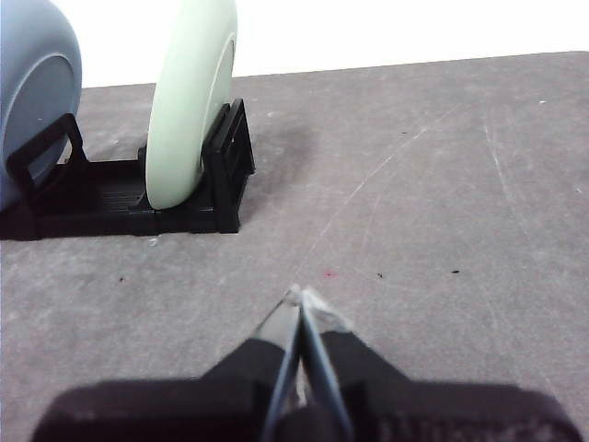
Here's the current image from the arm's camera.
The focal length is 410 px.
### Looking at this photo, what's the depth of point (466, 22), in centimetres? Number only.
67.3

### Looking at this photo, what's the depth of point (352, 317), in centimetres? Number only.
27.0

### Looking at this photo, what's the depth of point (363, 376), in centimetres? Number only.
8.0

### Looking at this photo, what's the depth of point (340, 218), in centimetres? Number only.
36.1

